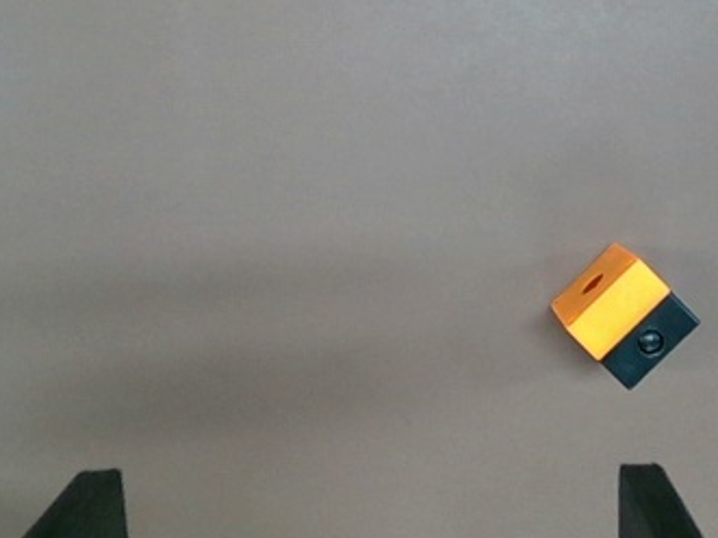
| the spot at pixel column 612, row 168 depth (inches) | 25 |
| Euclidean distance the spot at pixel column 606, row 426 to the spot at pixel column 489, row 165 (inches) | 9 |
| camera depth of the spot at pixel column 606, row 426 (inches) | 27 |
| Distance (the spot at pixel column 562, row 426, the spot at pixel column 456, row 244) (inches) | 7 |
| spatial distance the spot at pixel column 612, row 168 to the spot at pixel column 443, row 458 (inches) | 11 |
